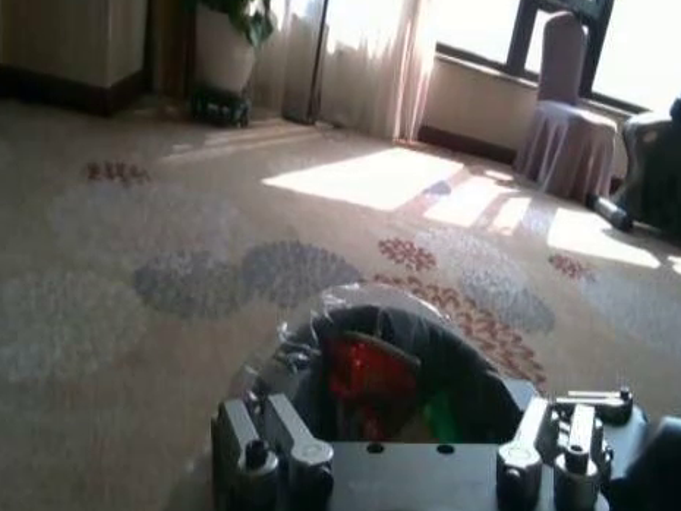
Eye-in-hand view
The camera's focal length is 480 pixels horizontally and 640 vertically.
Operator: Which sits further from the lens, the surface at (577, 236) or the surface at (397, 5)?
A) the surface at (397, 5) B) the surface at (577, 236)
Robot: A
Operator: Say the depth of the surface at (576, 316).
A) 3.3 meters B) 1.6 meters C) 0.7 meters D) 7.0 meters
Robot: B
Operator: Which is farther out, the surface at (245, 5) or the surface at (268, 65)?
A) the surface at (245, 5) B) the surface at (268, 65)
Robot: B
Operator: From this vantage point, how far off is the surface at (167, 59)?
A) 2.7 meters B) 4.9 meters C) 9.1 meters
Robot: A
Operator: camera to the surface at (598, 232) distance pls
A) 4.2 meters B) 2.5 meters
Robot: B
